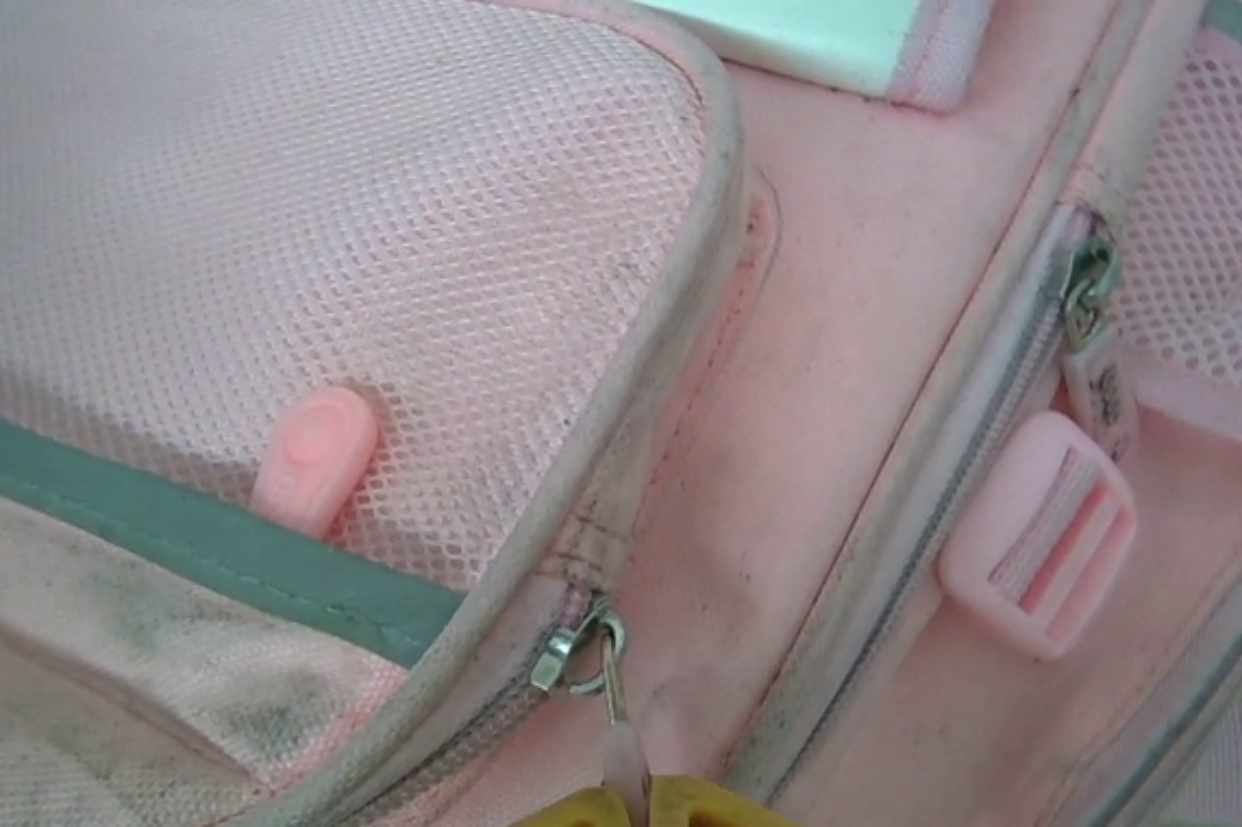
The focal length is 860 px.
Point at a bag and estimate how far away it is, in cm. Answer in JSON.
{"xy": [721, 353], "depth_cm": 11.3}
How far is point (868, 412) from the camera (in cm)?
11.0
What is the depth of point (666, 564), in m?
0.110
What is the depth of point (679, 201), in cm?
10.2
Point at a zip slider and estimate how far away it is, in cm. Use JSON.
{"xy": [1093, 368], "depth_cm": 11.6}
